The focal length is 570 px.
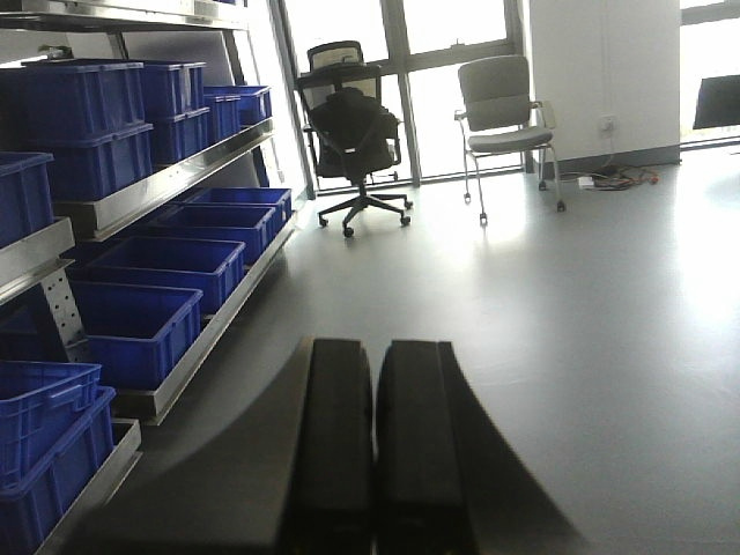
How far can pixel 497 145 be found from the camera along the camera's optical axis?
3228mm

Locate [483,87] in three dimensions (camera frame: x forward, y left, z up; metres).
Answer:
(3.615, -0.798, 1.044)

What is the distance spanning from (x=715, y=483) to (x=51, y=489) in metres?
1.409

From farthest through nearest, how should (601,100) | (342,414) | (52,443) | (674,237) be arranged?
1. (601,100)
2. (674,237)
3. (52,443)
4. (342,414)

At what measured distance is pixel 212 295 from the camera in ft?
6.807

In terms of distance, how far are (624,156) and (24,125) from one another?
11.725 feet

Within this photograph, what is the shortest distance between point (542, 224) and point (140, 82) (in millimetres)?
2143

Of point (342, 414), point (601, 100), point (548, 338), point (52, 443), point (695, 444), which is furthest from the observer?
point (601, 100)

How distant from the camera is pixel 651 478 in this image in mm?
1318

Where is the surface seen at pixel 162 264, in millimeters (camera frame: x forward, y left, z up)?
(2397, 814, -48)

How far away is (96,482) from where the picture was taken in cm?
131.6

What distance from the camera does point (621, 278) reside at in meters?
2.313

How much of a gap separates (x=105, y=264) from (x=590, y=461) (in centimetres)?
178.0

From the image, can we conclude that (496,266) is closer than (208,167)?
No

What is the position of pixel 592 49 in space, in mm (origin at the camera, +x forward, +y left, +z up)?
(3691, -1508, 1307)

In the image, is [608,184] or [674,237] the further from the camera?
[608,184]

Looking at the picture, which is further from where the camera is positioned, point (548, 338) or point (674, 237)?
point (674, 237)

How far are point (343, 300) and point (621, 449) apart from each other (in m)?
1.390

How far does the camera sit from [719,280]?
2.150 meters

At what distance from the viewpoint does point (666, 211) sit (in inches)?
116.21

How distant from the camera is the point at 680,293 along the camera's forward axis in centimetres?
211.4

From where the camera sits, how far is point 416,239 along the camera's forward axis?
10.506ft

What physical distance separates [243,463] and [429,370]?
0.131 feet
